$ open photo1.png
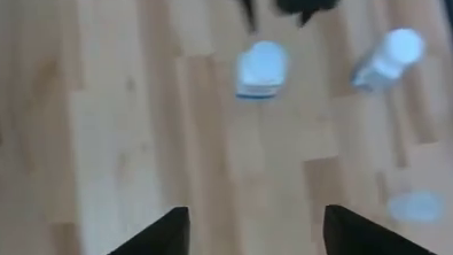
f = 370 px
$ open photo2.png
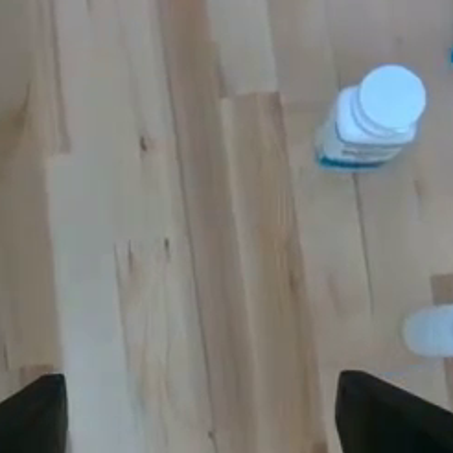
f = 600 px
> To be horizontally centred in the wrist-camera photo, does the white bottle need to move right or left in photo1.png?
left
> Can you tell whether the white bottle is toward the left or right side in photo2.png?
right
